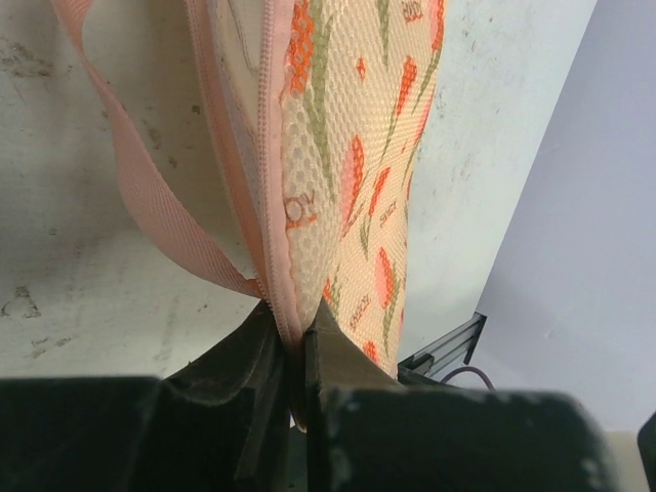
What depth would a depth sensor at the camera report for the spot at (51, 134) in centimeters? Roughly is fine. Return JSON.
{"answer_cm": 14}

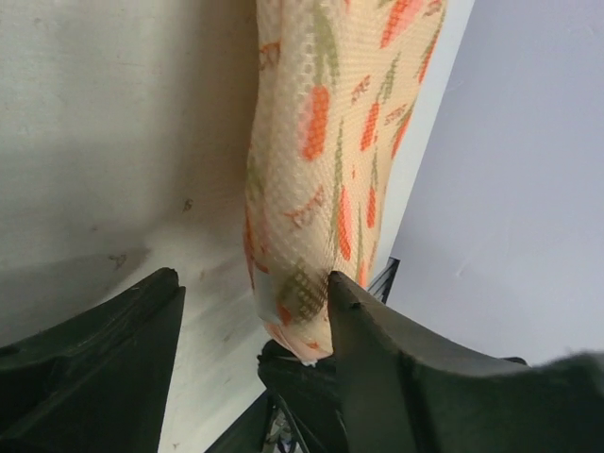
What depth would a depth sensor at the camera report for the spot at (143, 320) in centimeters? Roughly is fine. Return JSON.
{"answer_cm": 10}

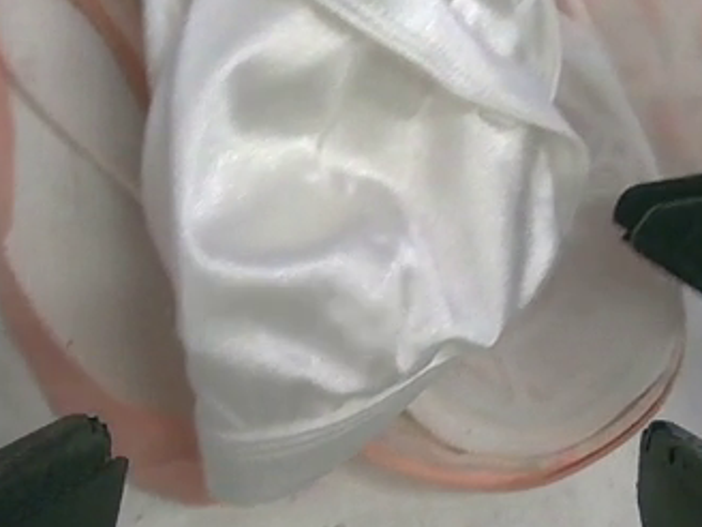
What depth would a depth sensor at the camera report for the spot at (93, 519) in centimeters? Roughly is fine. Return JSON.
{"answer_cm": 14}

